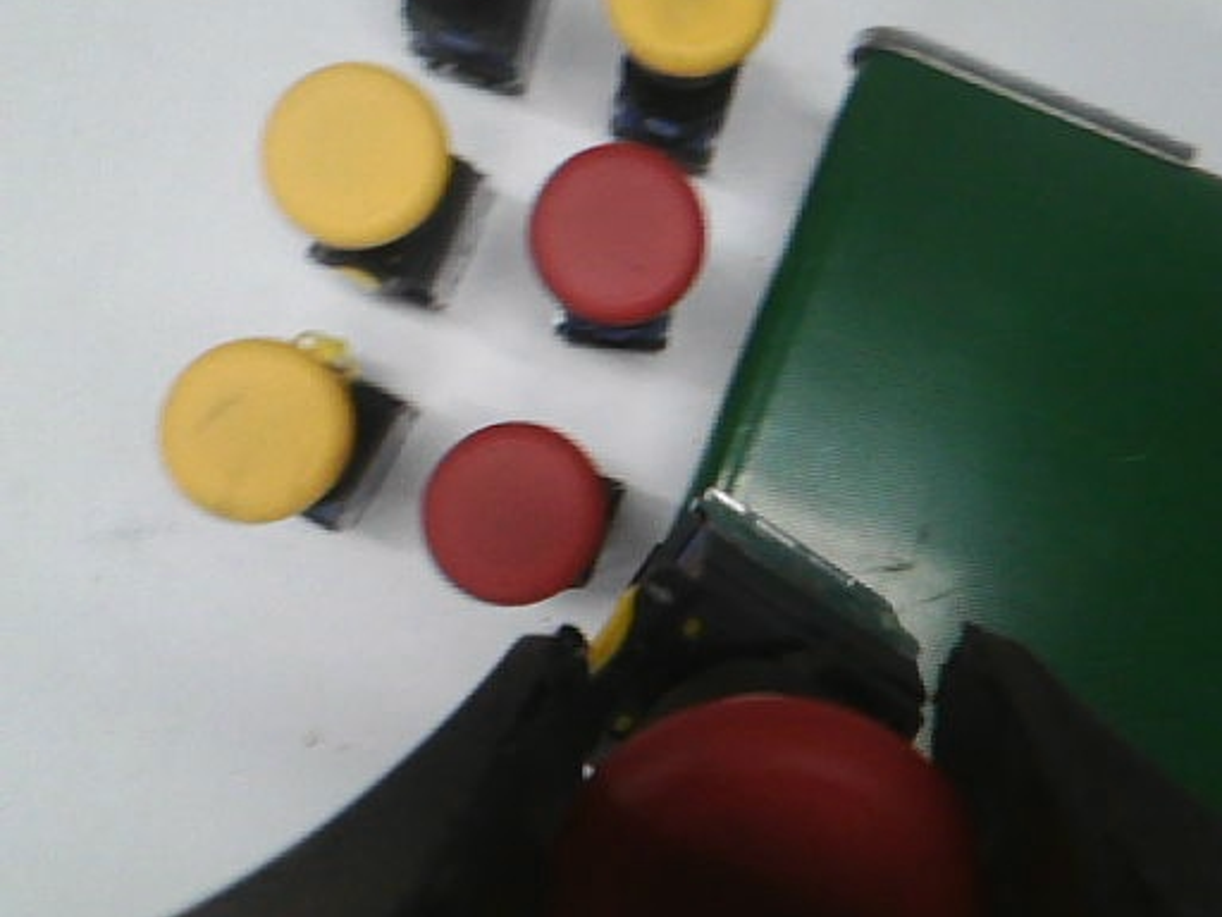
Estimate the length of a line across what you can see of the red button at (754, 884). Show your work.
Physical size ≈ 3.5 cm
Edge pixels: (557, 884), (972, 884)
Size in pixels = 972 - 557 = 415 px
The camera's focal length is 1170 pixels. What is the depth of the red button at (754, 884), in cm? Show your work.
Distance = focal length × physical size / size in pixels = 1170 × 3.5 / 415 = 9.9 cm
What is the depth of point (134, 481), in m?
0.31
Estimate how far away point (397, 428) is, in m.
0.30
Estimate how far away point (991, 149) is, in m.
0.26
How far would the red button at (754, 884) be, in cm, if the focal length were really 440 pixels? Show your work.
Distance = focal length × physical size / size in pixels = 440 × 3.5 / 415 = 3.7 cm
